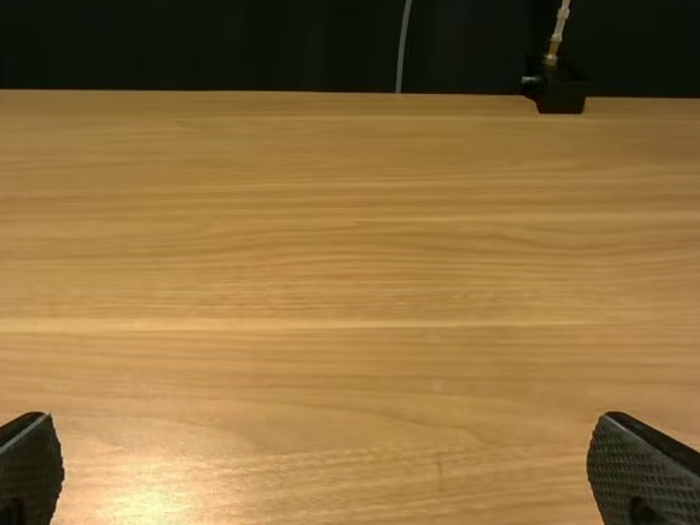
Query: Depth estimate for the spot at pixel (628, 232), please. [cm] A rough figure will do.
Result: It's roughly 41 centimetres from the lens.
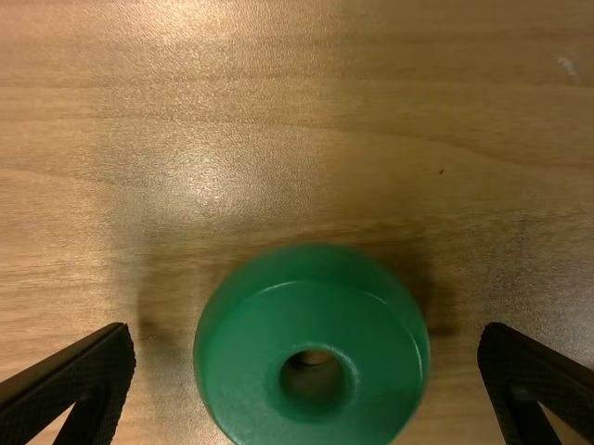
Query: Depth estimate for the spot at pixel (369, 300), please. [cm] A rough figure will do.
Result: It's roughly 8 centimetres from the lens.
